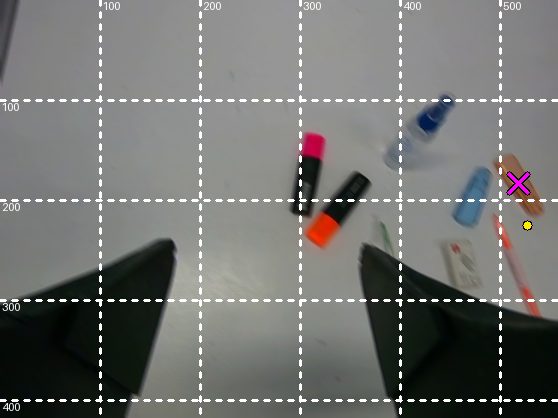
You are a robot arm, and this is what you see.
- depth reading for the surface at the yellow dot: 42.8 centimetres
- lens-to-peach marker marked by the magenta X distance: 43.2 centimetres
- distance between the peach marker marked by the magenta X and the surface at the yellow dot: 5.5 centimetres
